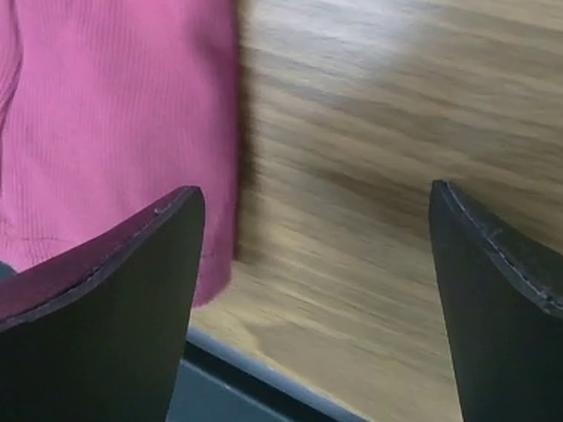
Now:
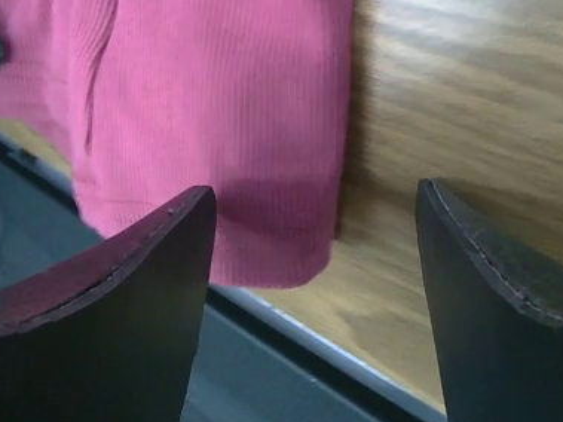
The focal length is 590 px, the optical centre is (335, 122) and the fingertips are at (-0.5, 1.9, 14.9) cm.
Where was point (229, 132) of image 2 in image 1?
[132, 174]
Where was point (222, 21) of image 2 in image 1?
[120, 75]
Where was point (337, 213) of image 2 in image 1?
[235, 237]
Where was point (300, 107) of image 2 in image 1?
[195, 149]
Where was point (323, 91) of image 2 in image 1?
[213, 134]
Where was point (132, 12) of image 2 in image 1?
[37, 66]
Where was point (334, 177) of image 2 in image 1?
[229, 207]
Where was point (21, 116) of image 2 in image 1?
out of view
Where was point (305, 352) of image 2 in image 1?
[219, 362]
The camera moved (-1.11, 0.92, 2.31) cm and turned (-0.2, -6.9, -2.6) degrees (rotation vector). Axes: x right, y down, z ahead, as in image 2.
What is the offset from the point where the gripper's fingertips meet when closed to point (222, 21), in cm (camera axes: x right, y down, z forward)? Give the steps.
In image 1: (120, 75)
Lens distortion: small
Without the rotation = (120, 75) rotated by (0.2, 6.9, 2.6) degrees = (200, 67)
Parallax in y = 67 - 21 = 46 px
Pixels from centre = 67 - 122 = -55 px
Depth = (focal length × move down - pixels from centre × move ahead) / parallax = (590 × 0.92 - (-55) × 2.31) / 46 = (542.8 - (-127.05)) / 46 = 669.85 / 46 = 14.6 cm
Right of the camera = (x - centre x) × depth / focal length = (222 - 335) × 14.6 / 590 = -2.8 cm
Down from the camera = (y - centre y) × depth / focal length = (21 - 122) × 14.6 / 590 = -2.5 cm
Offset = (right, down, depth) - fingertips = (-2.8, -2.5, 14.6) - (-0.5, 1.9, 14.9) = (-2.3, -4.4, -0.3) cm
Is that point where the fingertips would close? no
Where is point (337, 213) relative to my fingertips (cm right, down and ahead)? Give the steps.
In image 1: (235, 237)
Lens distortion: small
Without the rotation = (235, 237) rotated by (0.2, 6.9, 2.6) degrees = (302, 230)
Parallax in x = 302 - 337 = -35 px
Pixels from centre = 302 - 335 = -33 px
Depth = (focal length × move right - pixels from centre × move ahead) / parallax = (590 × (-1.11) - (-33) × 2.31) / (-35) = (-654.9 - (-76.23)) / (-35) = -578.67 / (-35) = 16.5 cm
Right of the camera = (x - centre x) × depth / focal length = (337 - 335) × 16.5 / 590 = 0.1 cm
Down from the camera = (y - centre y) × depth / focal length = (213 - 122) × 16.5 / 590 = 2.5 cm
Offset = (right, down, depth) - fingertips = (0.1, 2.5, 16.5) - (-0.5, 1.9, 14.9) = (0.6, 0.6, 1.6) cm
Is that point where the fingertips would close? maybe
